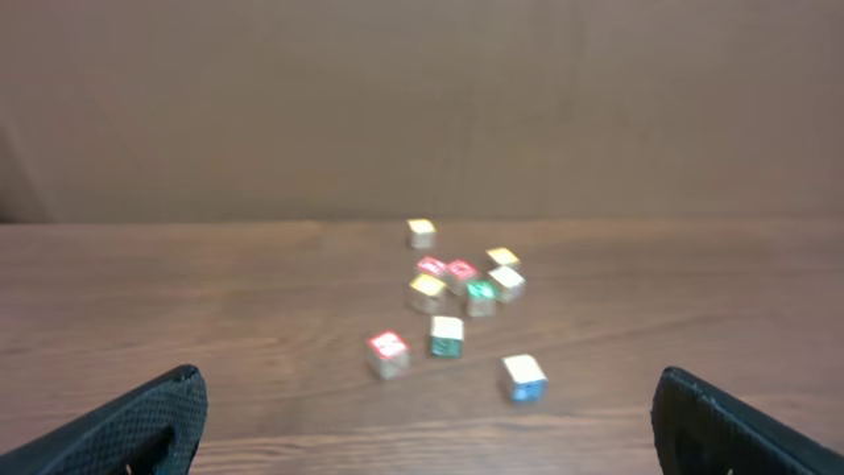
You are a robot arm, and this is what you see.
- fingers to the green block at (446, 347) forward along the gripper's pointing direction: 29 cm
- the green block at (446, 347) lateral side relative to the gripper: right
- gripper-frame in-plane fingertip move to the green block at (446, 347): right 2 cm; down 23 cm
